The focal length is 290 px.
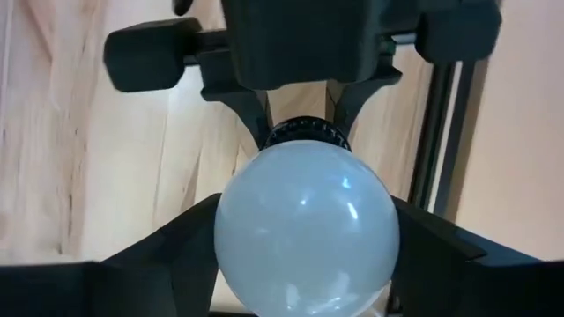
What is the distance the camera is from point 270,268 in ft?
0.261

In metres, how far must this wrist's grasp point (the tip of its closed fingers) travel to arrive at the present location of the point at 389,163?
0.320

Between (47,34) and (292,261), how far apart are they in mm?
419

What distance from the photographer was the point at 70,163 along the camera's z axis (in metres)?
0.350

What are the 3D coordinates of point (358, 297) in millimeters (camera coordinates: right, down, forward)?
(22, 40, 81)

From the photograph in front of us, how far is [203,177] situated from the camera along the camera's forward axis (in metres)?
0.369

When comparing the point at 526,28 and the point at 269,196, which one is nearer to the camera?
the point at 269,196

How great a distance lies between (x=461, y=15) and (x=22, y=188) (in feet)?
1.525

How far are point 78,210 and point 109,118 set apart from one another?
0.122 metres

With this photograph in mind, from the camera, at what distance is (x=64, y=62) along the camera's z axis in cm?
34.1

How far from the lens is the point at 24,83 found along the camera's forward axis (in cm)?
33.8

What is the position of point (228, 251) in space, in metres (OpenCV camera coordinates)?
(-0.015, 0.027, 0.083)

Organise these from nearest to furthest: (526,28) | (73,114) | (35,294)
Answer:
(35,294) < (73,114) < (526,28)

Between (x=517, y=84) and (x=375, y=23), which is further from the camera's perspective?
(x=517, y=84)

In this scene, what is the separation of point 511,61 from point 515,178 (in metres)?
0.168

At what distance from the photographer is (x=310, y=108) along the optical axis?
35.9cm

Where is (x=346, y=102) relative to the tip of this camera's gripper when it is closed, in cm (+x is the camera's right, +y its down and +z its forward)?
(2.7, -5.0, 5.3)

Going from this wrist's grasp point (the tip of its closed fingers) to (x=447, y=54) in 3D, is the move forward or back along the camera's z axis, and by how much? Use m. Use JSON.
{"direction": "forward", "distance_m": 0.023}

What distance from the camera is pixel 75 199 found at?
0.353 metres

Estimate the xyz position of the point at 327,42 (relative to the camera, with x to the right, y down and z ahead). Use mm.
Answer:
(13, -33, 81)

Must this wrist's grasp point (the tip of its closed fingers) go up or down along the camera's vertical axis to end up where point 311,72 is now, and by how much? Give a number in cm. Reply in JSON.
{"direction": "up", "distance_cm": 4.4}

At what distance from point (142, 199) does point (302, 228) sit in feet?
1.113

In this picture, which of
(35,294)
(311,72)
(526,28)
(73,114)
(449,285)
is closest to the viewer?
(35,294)

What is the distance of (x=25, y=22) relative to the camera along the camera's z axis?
1.093ft

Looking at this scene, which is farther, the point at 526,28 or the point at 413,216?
the point at 526,28

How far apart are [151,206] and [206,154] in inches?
3.82

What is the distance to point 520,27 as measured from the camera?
397 millimetres
